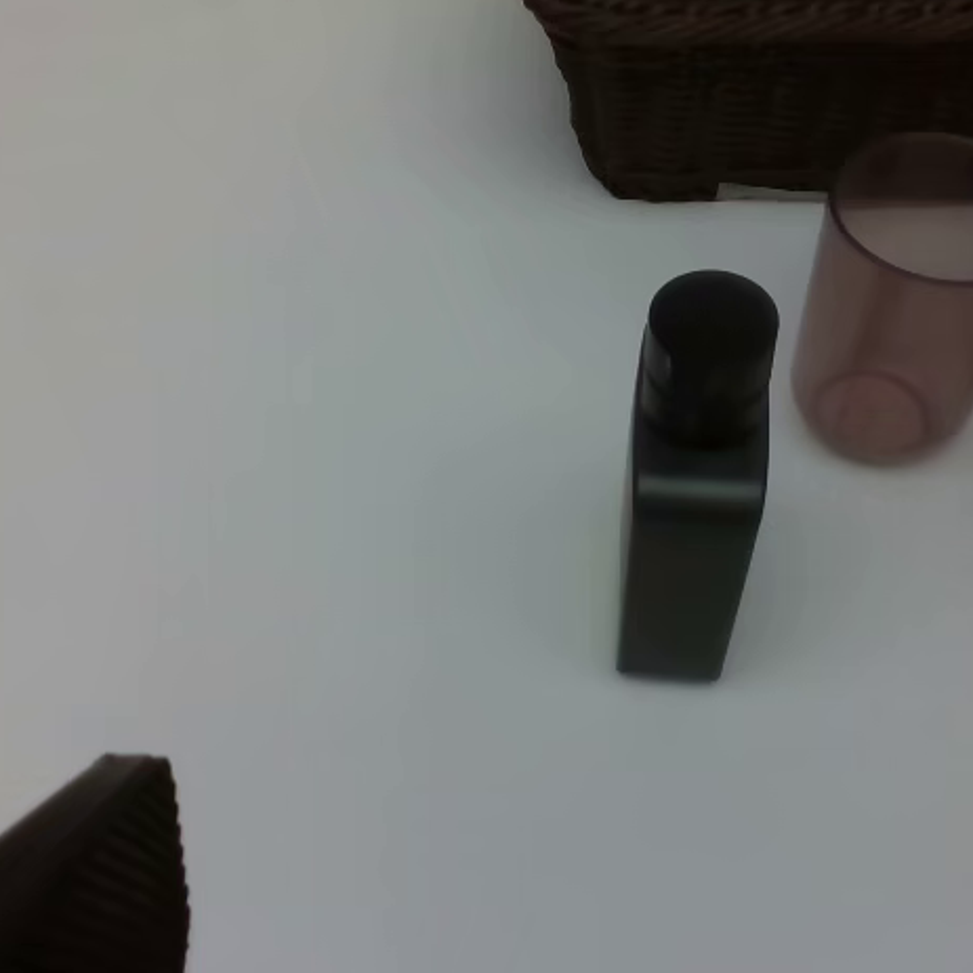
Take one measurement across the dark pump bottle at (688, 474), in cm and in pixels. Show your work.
Physical span ~ 3.4 cm
Edges: (630, 470), (766, 480)
Span in the image = sqrt((766 - 630)**2 + (480 - 470)**2) = 136 px
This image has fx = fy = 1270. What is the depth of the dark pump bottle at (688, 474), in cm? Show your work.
Distance from the camera = focal length * physical span / span in the image = 1270 * 3.4 / 136 = 31.8 cm
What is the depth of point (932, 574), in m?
0.41
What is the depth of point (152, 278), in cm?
48.1
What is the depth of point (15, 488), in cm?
42.3
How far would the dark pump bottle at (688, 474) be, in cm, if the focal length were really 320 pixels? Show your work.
Distance from the camera = focal length * physical span / span in the image = 320 * 3.4 / 136 = 8.0 cm
